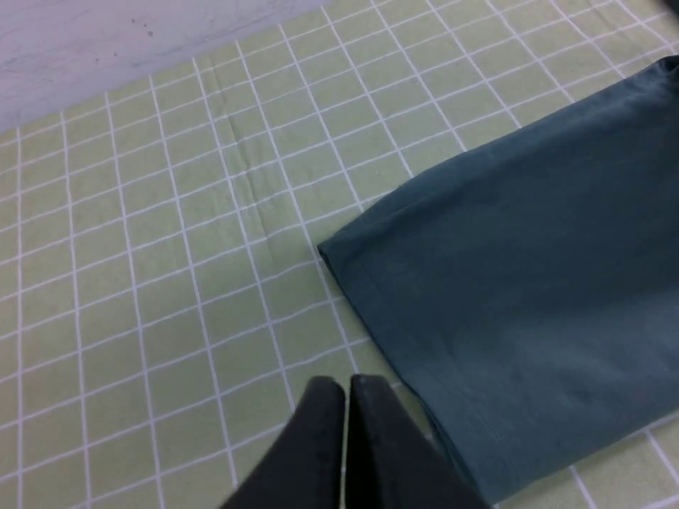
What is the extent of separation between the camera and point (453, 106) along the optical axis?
0.542 m

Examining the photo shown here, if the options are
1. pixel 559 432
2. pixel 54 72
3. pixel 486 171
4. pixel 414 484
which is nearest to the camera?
pixel 414 484

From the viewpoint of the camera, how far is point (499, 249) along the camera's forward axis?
17.20 inches

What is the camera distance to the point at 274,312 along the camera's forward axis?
1.502 feet

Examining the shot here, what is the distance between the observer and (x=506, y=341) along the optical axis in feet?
1.279

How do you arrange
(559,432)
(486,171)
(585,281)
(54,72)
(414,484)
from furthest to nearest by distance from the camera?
(54,72)
(486,171)
(585,281)
(559,432)
(414,484)

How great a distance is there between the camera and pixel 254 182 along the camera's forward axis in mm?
538

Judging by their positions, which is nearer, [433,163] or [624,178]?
[624,178]

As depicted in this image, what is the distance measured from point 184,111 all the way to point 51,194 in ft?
0.473

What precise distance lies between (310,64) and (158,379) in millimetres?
334

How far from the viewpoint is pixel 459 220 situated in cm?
46.0

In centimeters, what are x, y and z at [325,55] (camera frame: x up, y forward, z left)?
(19.2, 61.8, 1.4)

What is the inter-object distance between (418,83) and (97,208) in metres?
0.303

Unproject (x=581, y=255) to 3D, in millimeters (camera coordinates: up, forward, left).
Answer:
(-1, 420, -158)

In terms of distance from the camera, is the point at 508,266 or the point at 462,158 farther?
the point at 462,158

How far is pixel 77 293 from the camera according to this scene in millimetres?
506

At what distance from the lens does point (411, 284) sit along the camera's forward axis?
43.6cm

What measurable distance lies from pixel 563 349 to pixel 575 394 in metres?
0.036

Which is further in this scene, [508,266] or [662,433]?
[508,266]

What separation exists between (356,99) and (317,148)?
6.5cm

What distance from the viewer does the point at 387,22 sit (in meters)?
0.629

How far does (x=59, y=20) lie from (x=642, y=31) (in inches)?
20.81

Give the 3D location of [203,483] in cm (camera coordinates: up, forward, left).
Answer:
(-14.2, 39.4, 8.4)
